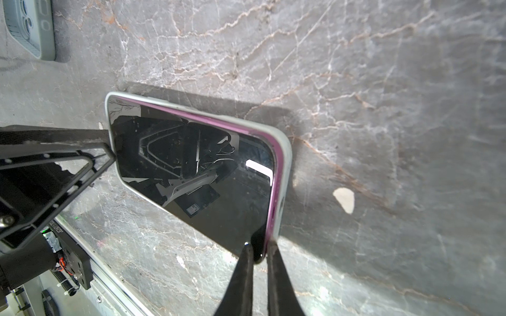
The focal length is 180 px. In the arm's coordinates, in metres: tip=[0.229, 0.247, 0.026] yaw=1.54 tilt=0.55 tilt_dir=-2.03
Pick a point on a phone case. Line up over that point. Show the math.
Phone case: at (271, 135)
Spot straight below the gripper: (261, 247)
Offset right in the picture ~ 0.003 m
Offset up in the picture ~ 0.057 m
Picture right, in the arm's axes = (cos(yaw), sin(yaw)) = (cos(1.54), sin(1.54)) = (0.031, 1.000)
Picture up, in the arm's axes = (-sin(yaw), cos(yaw)) = (-1.000, 0.031)
Move = offset right * picture right + offset up * picture up = 0.003 * (0.031, 1.000) + 0.057 * (-1.000, 0.031) = (-0.057, 0.005) m
Target = tip + move = (0.229, 0.247) + (-0.057, 0.005) = (0.172, 0.252) m
Distance to move = sqrt((-0.057)**2 + 0.005**2) = 0.057 m
Lined up to begin with (within 0.02 m)? 0.057 >= 0.02, so no
